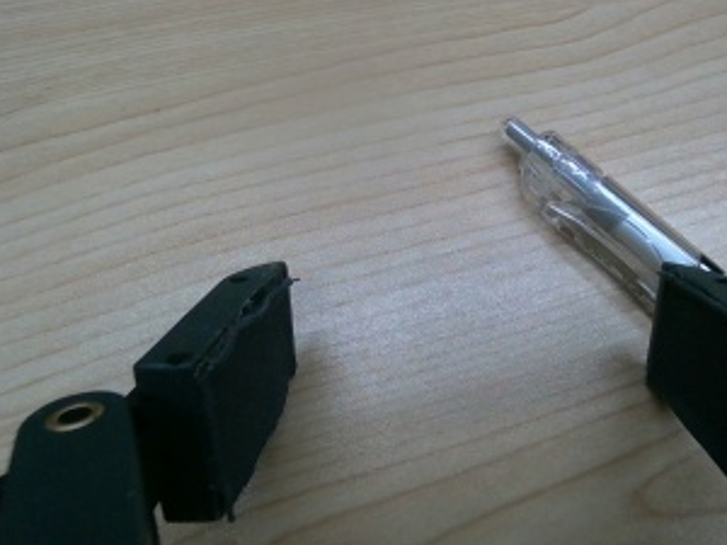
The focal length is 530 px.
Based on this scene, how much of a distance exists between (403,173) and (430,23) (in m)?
0.058

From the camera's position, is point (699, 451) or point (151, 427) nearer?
point (151, 427)

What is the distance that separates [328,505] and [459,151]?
0.282ft

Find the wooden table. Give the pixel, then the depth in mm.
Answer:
(272, 95), 145 mm

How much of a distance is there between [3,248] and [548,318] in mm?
123

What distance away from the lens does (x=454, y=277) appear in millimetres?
114

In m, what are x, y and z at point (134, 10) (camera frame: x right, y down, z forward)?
(-0.069, -0.080, 0.167)

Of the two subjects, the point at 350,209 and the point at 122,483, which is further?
the point at 350,209

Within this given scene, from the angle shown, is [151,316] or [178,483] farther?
[151,316]

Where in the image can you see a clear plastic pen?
[604,214]

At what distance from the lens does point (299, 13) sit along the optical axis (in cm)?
16.1

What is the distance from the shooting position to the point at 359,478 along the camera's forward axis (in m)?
0.096

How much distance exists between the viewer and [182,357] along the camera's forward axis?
0.218 feet

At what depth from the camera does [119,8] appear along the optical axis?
168mm

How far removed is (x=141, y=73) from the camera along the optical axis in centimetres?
15.3

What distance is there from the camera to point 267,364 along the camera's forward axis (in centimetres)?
8.2

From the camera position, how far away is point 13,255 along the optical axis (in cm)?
12.6

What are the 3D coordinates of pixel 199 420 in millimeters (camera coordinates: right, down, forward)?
(-19, 18, 65)

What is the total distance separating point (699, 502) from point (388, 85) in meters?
0.120
